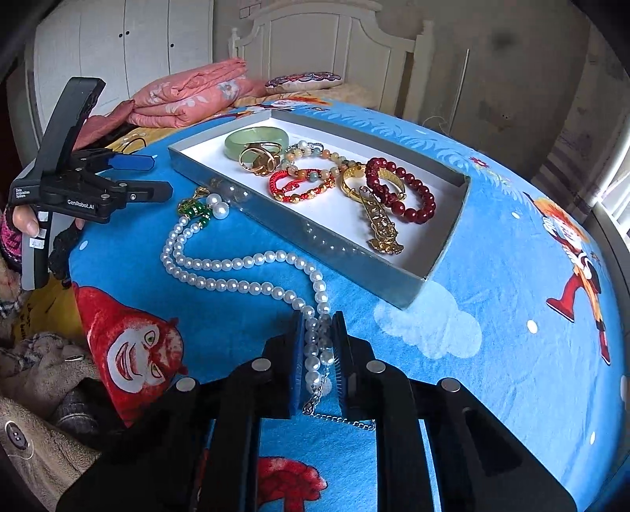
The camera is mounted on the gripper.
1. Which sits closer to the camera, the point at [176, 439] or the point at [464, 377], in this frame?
the point at [176, 439]
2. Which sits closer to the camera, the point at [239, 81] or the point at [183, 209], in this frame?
the point at [183, 209]
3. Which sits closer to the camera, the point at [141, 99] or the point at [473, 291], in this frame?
the point at [473, 291]
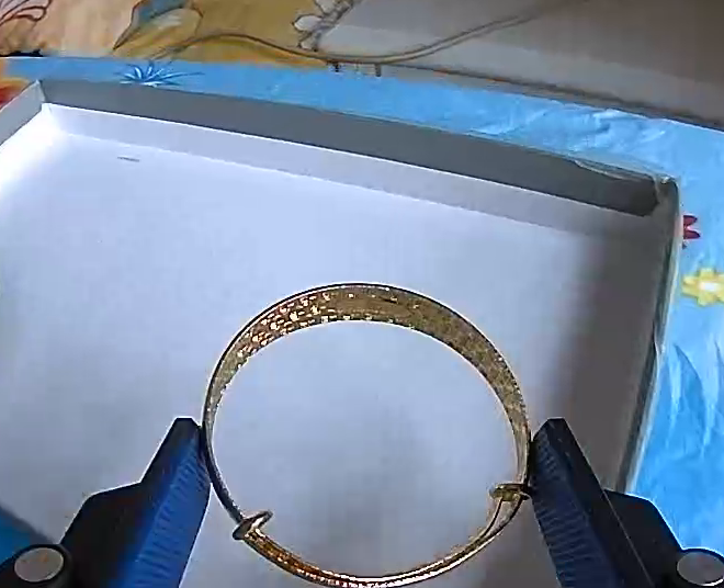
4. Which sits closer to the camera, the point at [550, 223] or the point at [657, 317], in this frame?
the point at [657, 317]
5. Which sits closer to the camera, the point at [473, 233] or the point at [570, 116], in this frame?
the point at [473, 233]
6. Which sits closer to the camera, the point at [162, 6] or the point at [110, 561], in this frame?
the point at [110, 561]
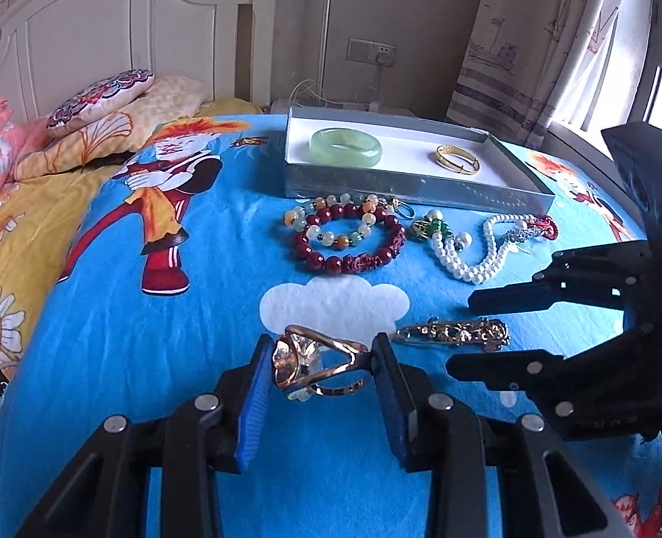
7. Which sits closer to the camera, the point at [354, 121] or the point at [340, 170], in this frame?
the point at [340, 170]
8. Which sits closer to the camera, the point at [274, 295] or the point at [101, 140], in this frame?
the point at [274, 295]
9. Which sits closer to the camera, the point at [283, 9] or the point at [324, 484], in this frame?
the point at [324, 484]
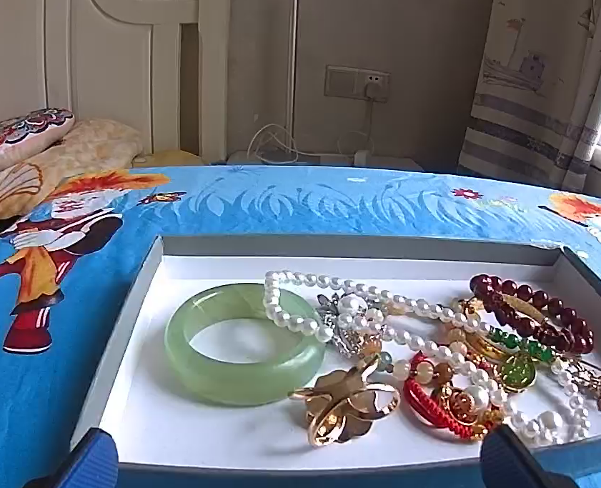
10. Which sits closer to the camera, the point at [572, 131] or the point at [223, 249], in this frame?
the point at [223, 249]
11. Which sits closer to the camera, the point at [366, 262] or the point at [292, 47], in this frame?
the point at [366, 262]
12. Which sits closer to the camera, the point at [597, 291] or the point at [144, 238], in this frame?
the point at [597, 291]
